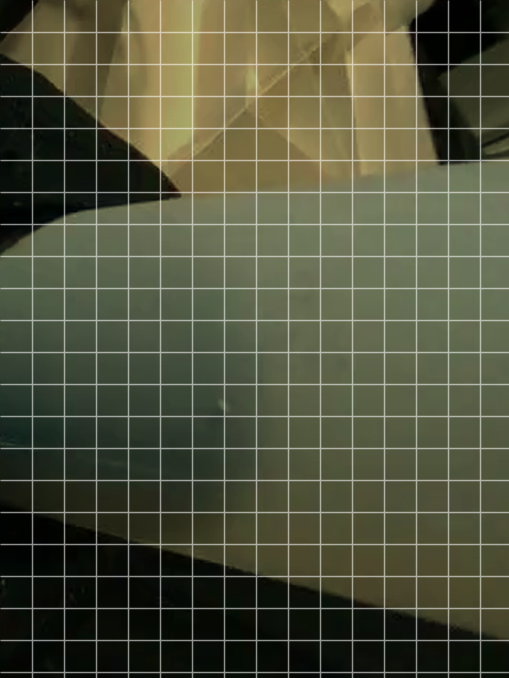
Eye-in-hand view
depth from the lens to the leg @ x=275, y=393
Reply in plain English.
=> It's roughly 2.0 inches from the lens.
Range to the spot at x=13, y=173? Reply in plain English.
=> The camera is 2.5 inches from the spot at x=13, y=173.
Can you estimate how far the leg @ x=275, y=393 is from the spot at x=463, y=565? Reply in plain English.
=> Looks like 0.8 inches.
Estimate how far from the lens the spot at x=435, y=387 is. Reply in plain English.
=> That's 1.8 inches.
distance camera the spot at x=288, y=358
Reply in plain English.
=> It's about 2.0 inches away.
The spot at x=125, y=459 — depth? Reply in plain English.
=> About 2.2 inches from the camera.
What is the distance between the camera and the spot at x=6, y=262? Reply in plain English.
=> Roughly 2.6 inches.
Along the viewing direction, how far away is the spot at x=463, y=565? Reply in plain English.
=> About 1.9 inches from the camera.
